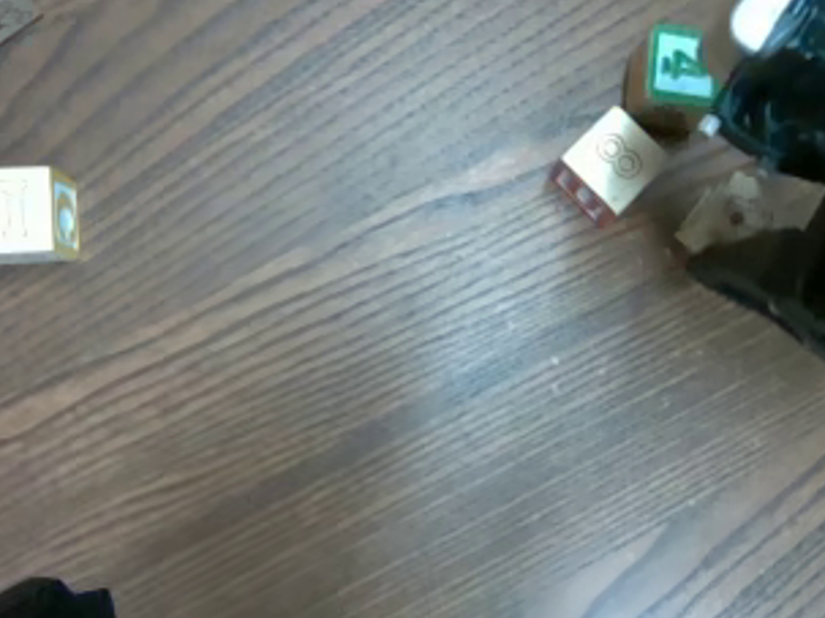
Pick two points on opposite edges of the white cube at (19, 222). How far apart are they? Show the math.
Physical span ~ 3.3 cm
Edges: (19, 167), (19, 262)
Apparent span = 262 - 167 = 95 px
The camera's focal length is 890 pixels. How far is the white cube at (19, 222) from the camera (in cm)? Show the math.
Depth = focal length * physical span / apparent span = 890 * 3.3 / 95 = 30.9 cm
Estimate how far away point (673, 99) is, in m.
0.334
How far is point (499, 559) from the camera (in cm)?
34.8
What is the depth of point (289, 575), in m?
0.336
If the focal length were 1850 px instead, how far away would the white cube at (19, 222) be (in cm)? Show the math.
Depth = focal length * physical span / apparent span = 1850 * 3.3 / 95 = 64.3 cm
